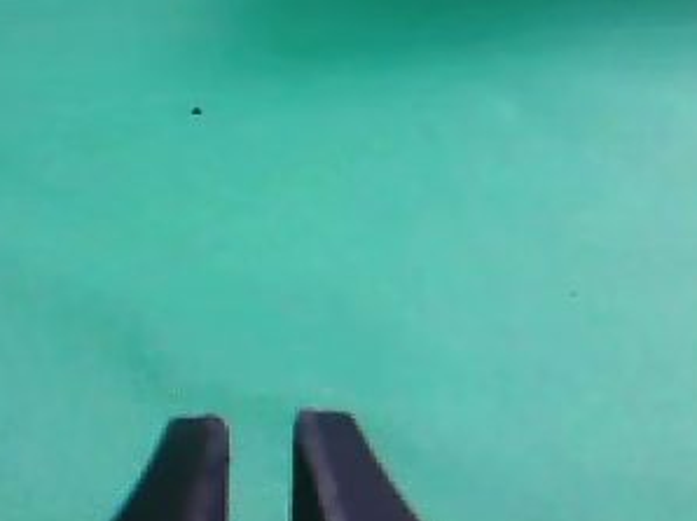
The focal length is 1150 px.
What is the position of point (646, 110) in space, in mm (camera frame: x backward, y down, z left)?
(-366, -47, -92)

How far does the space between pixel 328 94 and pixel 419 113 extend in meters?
0.032

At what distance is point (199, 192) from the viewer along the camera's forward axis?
34.8cm

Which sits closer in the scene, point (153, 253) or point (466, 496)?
point (466, 496)

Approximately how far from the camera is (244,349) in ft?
0.990

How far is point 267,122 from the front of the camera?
1.222 ft

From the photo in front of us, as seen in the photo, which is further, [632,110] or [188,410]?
[632,110]

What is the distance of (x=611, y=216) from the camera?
0.332 m

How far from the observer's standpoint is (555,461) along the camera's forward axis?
273 millimetres

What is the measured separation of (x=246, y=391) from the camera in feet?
0.956

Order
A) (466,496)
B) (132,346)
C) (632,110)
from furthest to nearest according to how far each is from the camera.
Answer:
1. (632,110)
2. (132,346)
3. (466,496)

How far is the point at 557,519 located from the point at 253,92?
0.185 m

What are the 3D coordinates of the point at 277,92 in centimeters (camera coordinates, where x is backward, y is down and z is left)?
(-38.5, -5.7, 2.4)

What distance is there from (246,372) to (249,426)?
0.017 m

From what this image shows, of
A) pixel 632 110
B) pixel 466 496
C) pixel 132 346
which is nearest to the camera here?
pixel 466 496

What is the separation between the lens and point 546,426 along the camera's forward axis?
0.919 ft

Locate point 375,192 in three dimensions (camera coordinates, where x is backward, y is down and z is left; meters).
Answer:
(-0.344, -0.020, -0.008)

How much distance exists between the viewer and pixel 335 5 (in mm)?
422

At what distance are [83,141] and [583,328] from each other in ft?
0.564

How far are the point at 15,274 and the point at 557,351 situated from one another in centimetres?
15.2

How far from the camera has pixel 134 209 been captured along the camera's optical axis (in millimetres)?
345

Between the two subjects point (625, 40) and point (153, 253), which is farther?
point (625, 40)

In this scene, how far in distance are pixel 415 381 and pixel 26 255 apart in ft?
0.400
